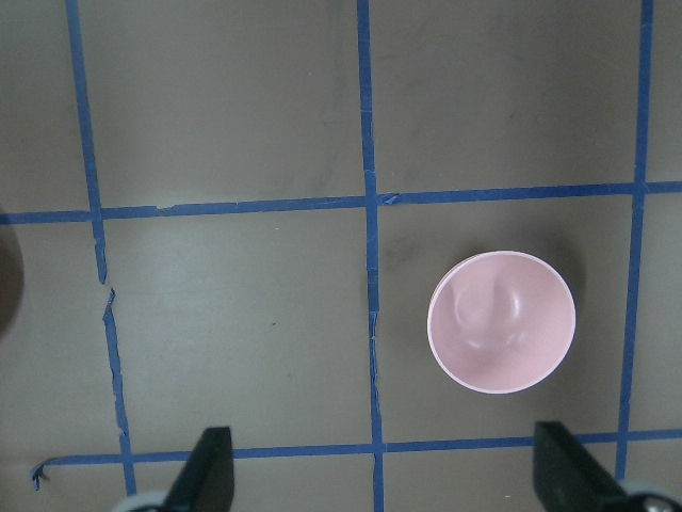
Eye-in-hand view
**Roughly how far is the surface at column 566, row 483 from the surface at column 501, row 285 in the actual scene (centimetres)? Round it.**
33

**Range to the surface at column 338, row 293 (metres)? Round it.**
0.45

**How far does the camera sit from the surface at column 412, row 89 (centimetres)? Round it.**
42

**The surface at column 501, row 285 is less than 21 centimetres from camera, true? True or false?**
false

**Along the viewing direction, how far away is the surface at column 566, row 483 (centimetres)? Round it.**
12

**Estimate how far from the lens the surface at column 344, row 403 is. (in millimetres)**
469

